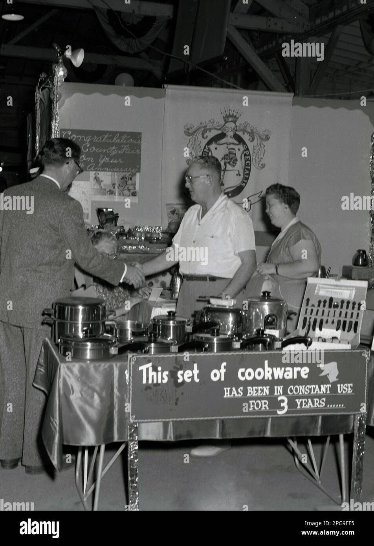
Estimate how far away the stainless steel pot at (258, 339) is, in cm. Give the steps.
Edges: (242, 339), (276, 340)
True size ≈ 14.2 cm
Size in pixels = √((276 − 242)² + (340 − 339)²) = 34 px
Focal length ≈ 610 px
Distance = focal length × true size ÷ size in pixels = 610 × 14.2 ÷ 34 = 254.8 cm
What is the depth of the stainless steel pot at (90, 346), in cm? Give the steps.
Edges: (57, 345), (116, 342)
True size ≈ 23.2 cm
Size in pixels = √((116 − 57)² + (345 − 342)²) = 59 px
Distance = focal length × true size ÷ size in pixels = 610 × 23.2 ÷ 59 = 239.9 cm
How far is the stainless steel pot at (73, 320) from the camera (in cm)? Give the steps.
Edges: (42, 320), (105, 320)
True size ≈ 26.8 cm
Size in pixels = 105 − 42 = 63 px
Distance = focal length × true size ÷ size in pixels = 610 × 26.8 ÷ 63 = 259.5 cm
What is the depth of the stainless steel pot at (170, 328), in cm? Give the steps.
Edges: (151, 325), (188, 325)
True size ≈ 16.4 cm
Size in pixels = 188 − 151 = 37 px
Distance = focal length × true size ÷ size in pixels = 610 × 16.4 ÷ 37 = 270.4 cm
